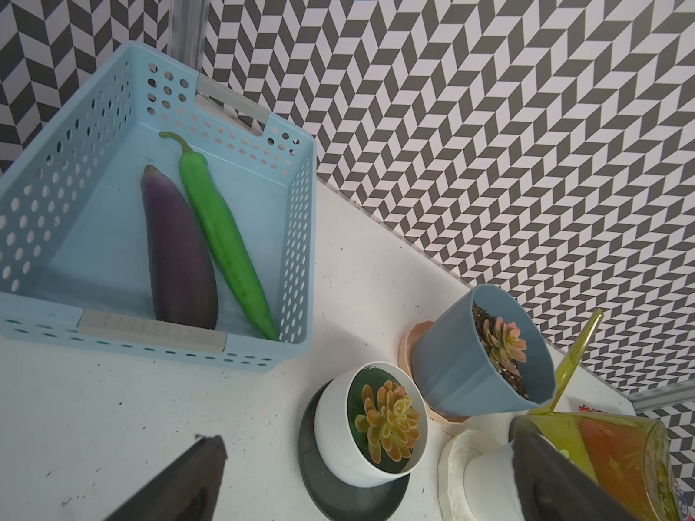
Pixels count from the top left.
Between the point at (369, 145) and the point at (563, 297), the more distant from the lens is the point at (563, 297).
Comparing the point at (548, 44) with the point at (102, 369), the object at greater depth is the point at (548, 44).
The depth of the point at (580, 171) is 44.0 cm.
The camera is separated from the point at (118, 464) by 21.0 cm.
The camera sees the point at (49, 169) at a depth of 23.9 cm.
